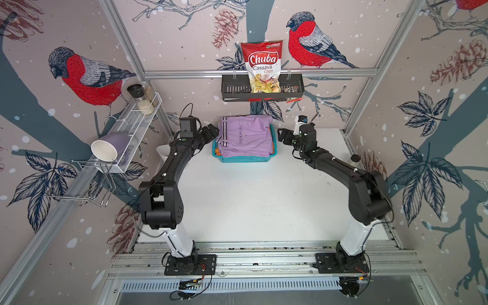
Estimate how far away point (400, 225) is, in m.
0.840
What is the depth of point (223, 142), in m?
0.980
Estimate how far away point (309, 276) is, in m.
0.726
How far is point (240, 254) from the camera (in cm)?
79.0
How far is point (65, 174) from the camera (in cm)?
58.3
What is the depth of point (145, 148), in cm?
99.9
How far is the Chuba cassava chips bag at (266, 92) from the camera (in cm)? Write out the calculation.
Physical span ≈ 13.9 cm
Endpoints: (251, 92), (280, 91)
Apparent span = sqrt((280 - 251)^2 + (92 - 91)^2) = 29 px
Focal length ≈ 180 px
Depth = focal length * physical span / apparent span = 180 * 13.9 / 29 = 86.3 cm
